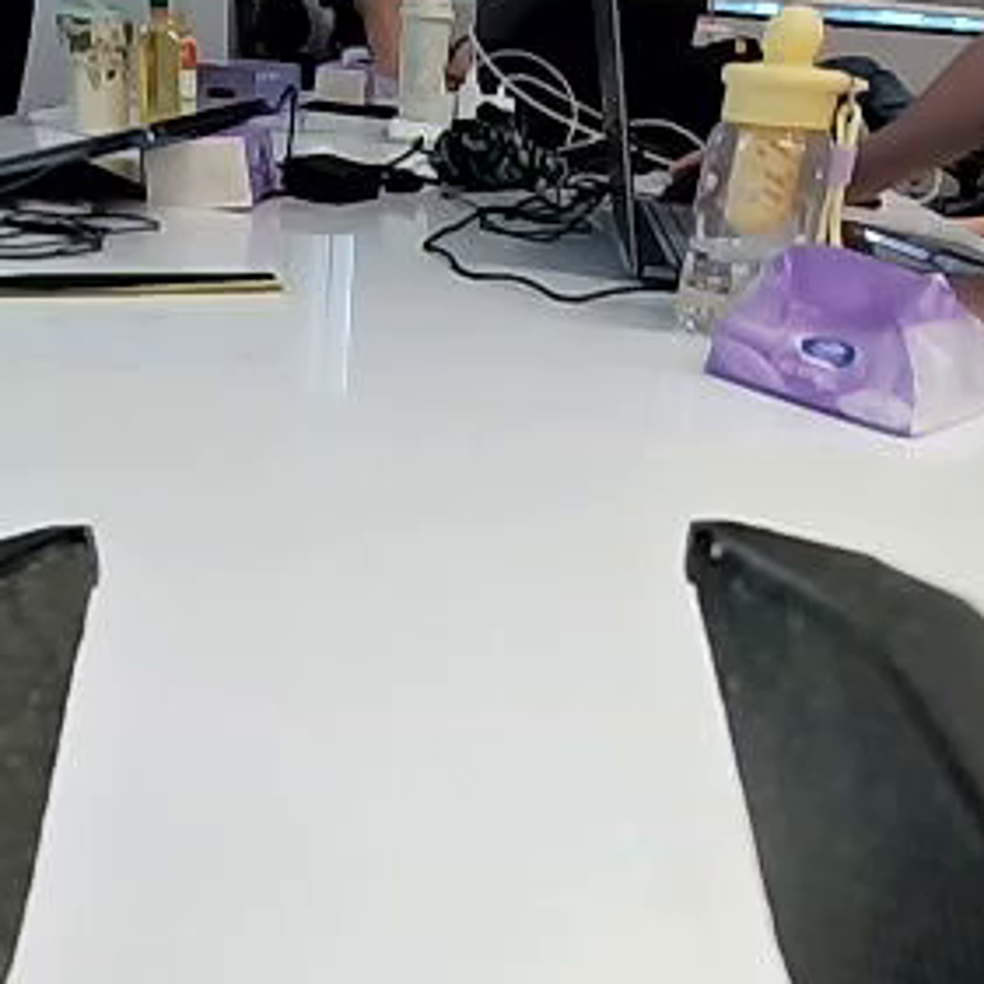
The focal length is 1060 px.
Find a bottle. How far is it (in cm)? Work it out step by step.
Location: (772, 141)
Edges: (720, 311), (808, 9)
Span in the image = sqrt((808 - 720)**2 + (311 - 9)**2) = 315 px
True span ~ 17.2 cm
Distance = focal length * true span / span in the image = 1060 * 17.2 / 315 = 57.9 cm
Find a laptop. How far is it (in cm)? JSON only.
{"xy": [646, 229], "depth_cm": 75.3}
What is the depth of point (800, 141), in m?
0.58
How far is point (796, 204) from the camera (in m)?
0.59
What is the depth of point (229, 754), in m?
0.24
